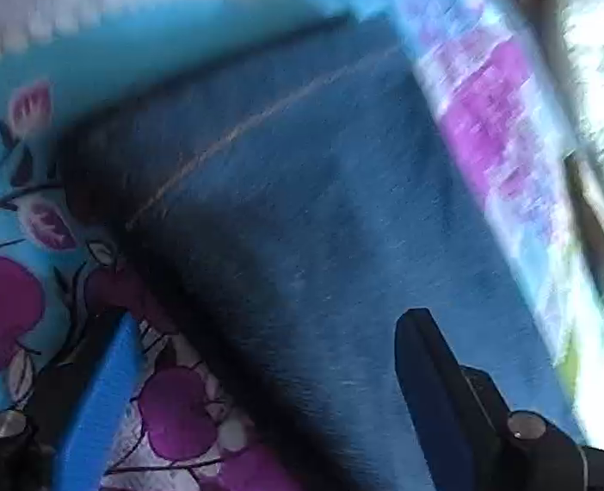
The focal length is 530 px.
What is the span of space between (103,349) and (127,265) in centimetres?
3.7

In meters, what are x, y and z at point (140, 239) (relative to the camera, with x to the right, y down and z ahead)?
(-0.037, -0.001, 0.119)

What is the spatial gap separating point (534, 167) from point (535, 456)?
50.5cm

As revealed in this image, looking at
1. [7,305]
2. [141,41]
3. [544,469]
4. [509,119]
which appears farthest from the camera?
[509,119]

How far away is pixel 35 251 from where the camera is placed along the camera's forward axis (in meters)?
0.117

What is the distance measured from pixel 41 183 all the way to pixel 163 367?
0.056 m

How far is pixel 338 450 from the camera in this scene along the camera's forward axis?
130mm

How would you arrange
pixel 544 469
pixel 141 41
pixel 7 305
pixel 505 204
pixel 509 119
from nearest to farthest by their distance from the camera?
pixel 544 469
pixel 7 305
pixel 141 41
pixel 505 204
pixel 509 119

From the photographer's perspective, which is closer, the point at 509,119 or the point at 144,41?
the point at 144,41

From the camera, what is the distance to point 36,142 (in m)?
0.124

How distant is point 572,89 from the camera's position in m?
1.101

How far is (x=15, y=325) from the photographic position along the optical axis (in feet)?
0.361

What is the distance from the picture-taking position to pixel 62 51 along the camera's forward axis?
0.138 metres

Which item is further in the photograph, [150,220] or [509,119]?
[509,119]

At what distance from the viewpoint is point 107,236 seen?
12.8cm

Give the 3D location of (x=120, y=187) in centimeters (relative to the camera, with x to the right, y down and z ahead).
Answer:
(-4.3, -1.3, 11.9)

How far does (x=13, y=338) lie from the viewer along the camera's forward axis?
0.109m

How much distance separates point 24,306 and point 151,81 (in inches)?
3.39

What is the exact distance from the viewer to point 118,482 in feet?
0.375

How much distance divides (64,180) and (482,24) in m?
0.645

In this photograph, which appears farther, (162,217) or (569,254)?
(569,254)

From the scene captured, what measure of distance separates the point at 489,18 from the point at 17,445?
790 mm

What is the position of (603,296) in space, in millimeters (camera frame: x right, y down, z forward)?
(398, 75, 617)
